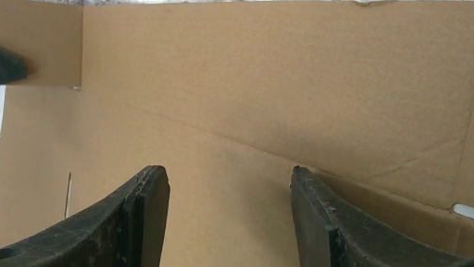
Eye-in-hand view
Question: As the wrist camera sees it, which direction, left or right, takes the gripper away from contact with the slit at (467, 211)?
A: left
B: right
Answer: A

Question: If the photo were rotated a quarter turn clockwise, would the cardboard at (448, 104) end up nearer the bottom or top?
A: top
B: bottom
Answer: B

